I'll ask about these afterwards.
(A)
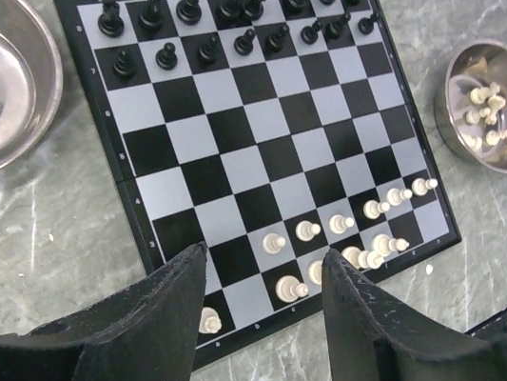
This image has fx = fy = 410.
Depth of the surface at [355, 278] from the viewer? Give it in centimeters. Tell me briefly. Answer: Depth: 10.7 cm.
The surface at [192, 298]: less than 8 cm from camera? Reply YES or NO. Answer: NO
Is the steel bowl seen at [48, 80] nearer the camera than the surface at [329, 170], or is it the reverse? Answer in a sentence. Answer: The steel bowl seen at [48, 80] is the nearer one.
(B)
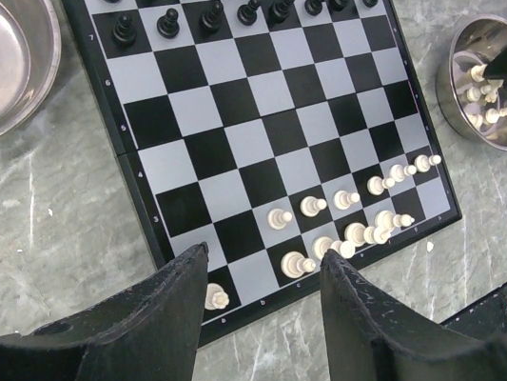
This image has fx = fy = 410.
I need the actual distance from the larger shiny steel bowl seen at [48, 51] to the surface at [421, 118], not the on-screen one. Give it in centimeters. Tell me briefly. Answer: Around 30.9 cm, point to point.
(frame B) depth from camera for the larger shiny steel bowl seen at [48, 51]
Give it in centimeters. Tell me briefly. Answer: Looks like 25.8 cm.
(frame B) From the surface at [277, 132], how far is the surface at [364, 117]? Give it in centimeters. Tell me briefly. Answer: Estimated: 8.6 cm.
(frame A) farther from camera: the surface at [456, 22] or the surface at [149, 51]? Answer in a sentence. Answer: The surface at [456, 22] is farther.
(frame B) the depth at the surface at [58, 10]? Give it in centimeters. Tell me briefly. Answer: About 28.9 cm.
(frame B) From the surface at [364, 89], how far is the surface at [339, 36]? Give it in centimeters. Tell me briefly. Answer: 5.1 cm
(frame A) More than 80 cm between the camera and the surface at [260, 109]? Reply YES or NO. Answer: NO
